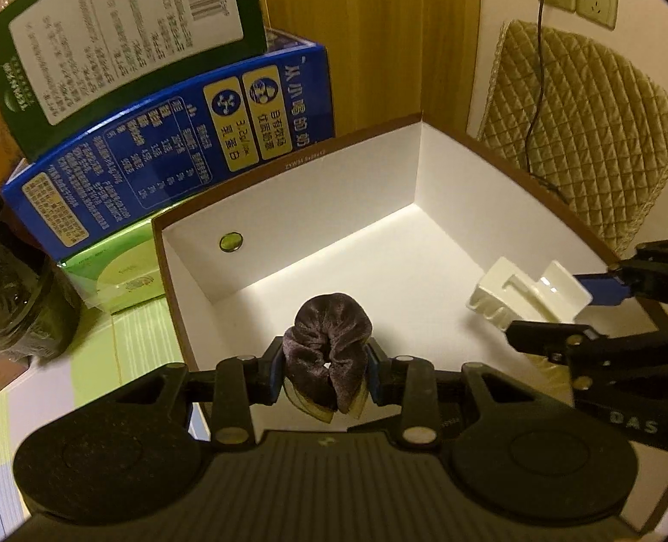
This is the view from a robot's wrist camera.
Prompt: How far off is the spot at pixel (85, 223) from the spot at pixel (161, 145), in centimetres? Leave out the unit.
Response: 9.4

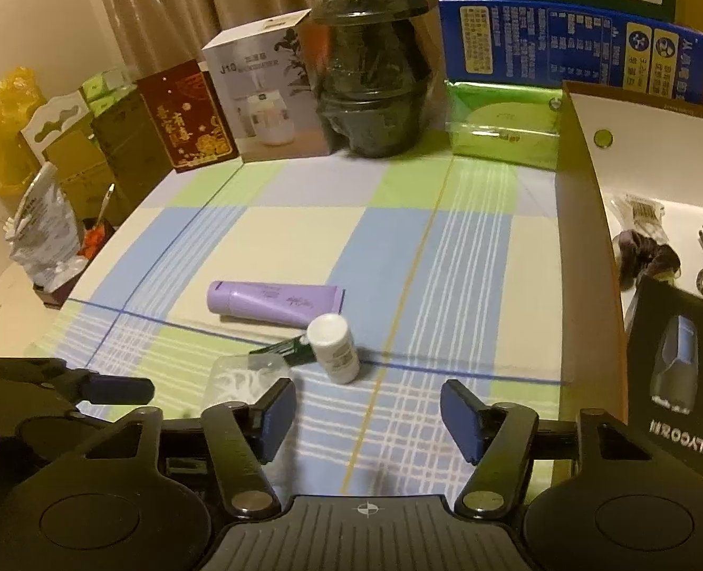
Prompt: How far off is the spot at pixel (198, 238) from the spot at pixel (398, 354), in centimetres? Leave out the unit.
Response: 27.7

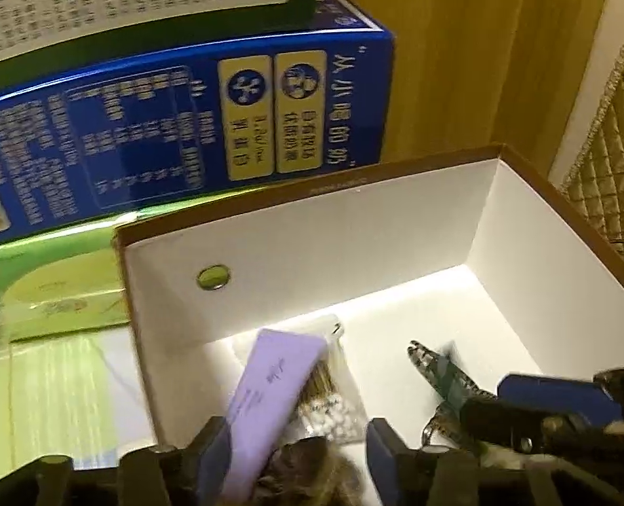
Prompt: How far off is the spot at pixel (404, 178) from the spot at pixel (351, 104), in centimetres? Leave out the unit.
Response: 5.4

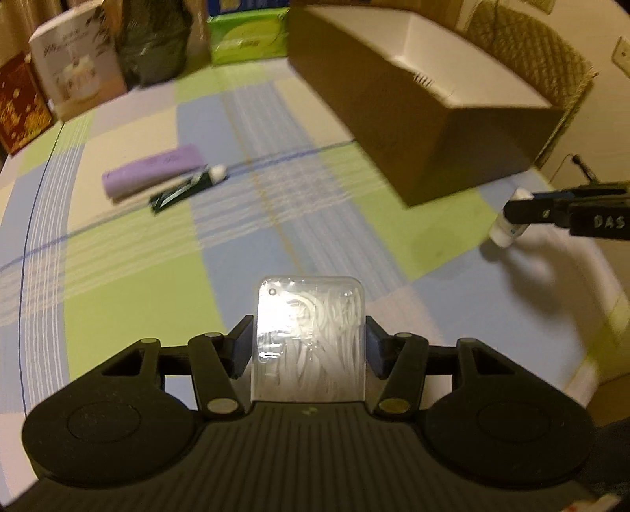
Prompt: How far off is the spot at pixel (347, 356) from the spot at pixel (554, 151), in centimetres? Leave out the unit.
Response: 91.4

